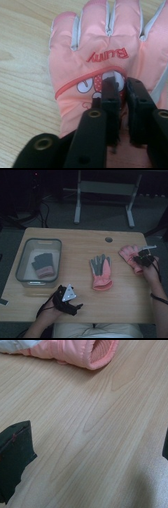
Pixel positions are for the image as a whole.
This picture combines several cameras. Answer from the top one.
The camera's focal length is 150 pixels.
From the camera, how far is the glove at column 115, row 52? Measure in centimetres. The glove at column 115, row 52 sits about 10.1 centimetres away.
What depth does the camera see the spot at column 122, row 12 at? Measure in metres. Close to 0.122 metres.
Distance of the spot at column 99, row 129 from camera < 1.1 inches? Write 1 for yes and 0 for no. 0
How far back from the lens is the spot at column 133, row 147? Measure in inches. Roughly 3.1 inches.
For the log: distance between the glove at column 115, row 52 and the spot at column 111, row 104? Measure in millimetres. That's roughly 42 millimetres.
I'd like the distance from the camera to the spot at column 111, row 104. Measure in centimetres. It's about 7.5 centimetres away.
